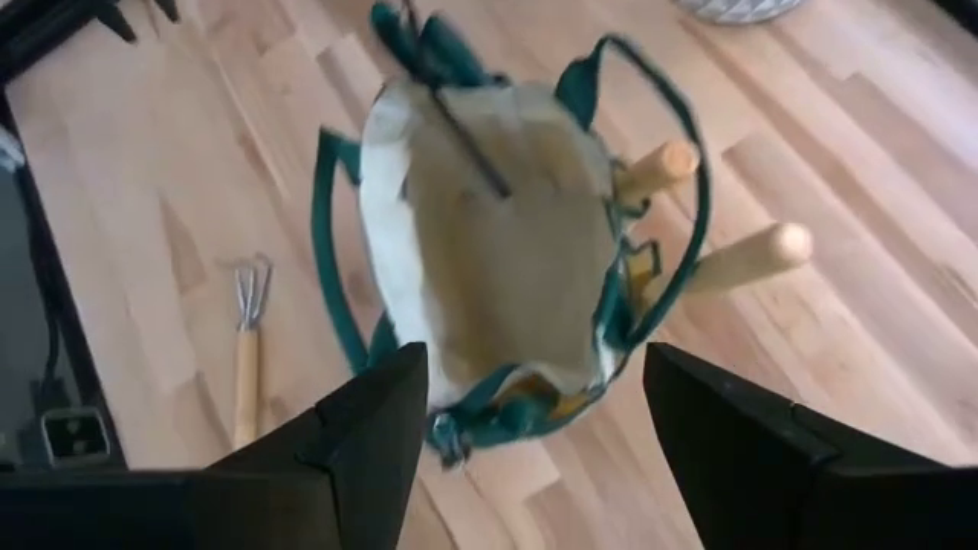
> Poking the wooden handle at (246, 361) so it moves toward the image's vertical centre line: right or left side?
left
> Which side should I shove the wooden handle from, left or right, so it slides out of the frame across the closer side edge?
right
